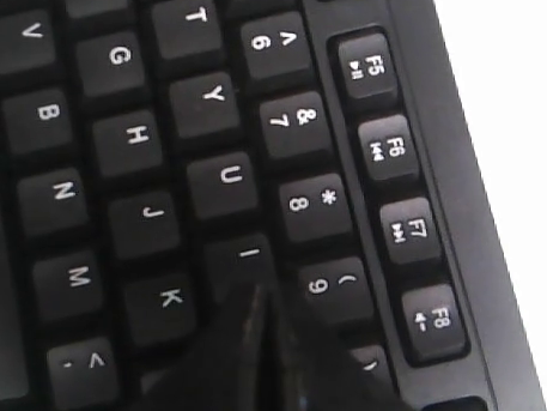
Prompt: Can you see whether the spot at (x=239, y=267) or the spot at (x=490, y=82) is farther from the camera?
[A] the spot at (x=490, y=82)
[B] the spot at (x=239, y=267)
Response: A

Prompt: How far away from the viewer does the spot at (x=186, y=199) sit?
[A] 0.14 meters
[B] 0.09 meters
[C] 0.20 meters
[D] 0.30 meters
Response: A

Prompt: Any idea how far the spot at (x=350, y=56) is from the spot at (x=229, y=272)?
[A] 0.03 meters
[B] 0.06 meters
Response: B

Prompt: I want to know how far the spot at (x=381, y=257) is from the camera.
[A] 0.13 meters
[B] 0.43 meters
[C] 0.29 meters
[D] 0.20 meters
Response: A

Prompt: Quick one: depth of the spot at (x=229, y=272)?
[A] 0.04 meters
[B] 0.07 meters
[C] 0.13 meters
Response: C

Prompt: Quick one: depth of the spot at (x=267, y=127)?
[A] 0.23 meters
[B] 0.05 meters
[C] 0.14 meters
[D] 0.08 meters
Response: C

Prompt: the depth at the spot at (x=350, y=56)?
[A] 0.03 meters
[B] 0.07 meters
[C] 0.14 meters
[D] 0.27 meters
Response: C

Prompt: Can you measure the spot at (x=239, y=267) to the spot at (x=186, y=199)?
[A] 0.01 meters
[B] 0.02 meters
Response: B

